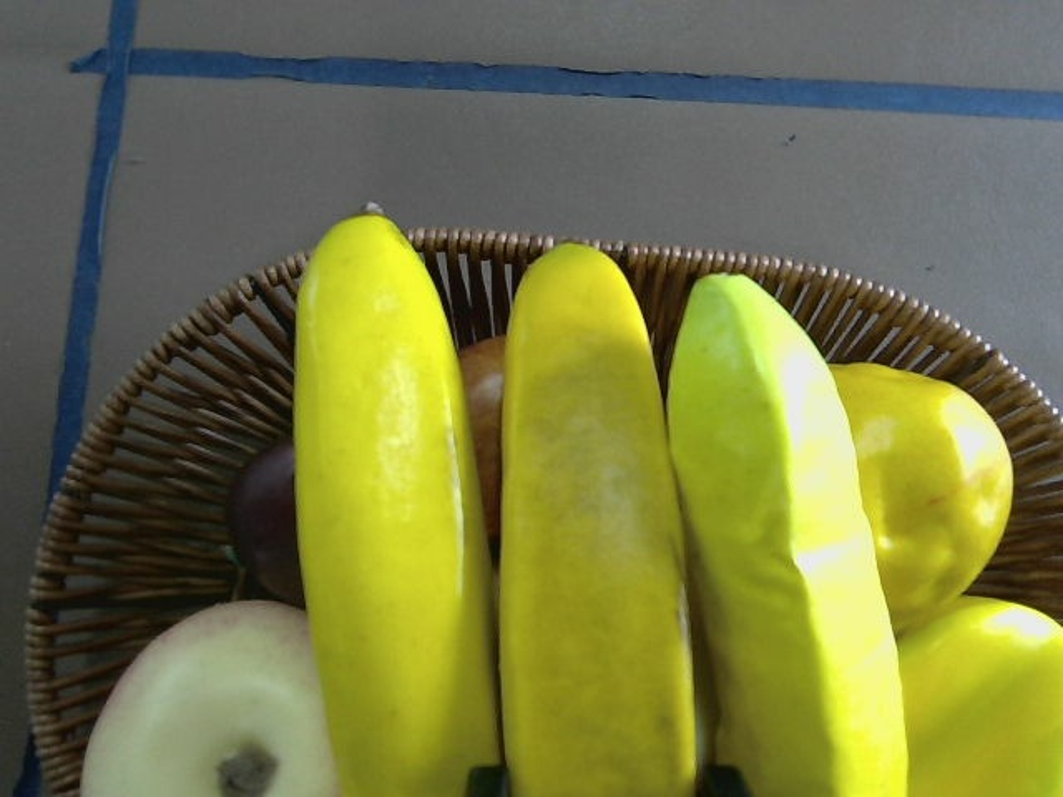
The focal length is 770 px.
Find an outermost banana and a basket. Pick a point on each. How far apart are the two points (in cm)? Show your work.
Outermost banana: at (392, 543), depth ≈ 15.5 cm
Basket: at (130, 557), depth ≈ 23.4 cm
Difference across the image ≈ 9.7 cm
Depth difference = 23.4 - 15.5 = 7.9 cm
Straight-line distance = sqrt(difference across the image^2 + depth difference^2) = sqrt(9.7^2 + 7.9^2) = 12.5 cm
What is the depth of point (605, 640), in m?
0.141
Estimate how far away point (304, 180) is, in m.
0.272
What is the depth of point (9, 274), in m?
0.274
